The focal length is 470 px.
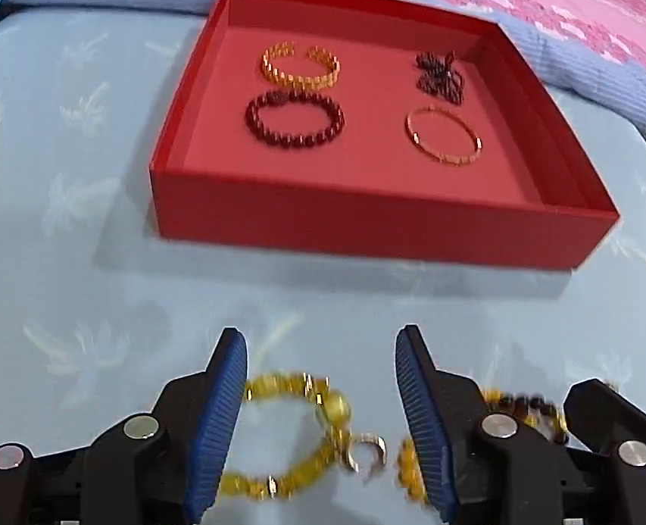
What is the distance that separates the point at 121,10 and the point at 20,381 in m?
0.349

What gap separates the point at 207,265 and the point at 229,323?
0.033m

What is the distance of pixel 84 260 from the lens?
20.8 centimetres

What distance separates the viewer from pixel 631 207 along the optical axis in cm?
31.1

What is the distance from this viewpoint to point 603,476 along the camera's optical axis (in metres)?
0.069

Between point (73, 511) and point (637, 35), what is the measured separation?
0.843 metres

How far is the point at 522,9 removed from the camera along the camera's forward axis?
45.7cm

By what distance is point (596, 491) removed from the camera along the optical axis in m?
0.066

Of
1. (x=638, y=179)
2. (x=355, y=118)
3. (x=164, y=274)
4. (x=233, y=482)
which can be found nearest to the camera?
(x=233, y=482)

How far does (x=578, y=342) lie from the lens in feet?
0.752

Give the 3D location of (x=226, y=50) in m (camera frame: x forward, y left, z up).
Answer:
(0.333, 0.077, 0.165)

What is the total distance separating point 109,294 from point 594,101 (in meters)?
0.469

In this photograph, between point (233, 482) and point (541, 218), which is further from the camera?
point (541, 218)

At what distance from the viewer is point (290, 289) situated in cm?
22.1

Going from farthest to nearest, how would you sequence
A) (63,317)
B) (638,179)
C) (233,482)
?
(638,179) → (63,317) → (233,482)

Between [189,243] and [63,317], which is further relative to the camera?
[189,243]

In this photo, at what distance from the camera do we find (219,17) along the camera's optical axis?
0.989 feet

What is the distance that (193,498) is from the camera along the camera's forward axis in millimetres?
69

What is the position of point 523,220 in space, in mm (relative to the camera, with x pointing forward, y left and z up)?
(214, -99, 19)

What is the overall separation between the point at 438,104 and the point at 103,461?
33.6 centimetres

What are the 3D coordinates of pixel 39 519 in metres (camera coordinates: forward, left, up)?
(0.063, 0.050, -0.048)

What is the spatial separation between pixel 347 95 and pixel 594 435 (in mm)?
279

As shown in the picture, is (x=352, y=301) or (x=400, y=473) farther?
(x=352, y=301)
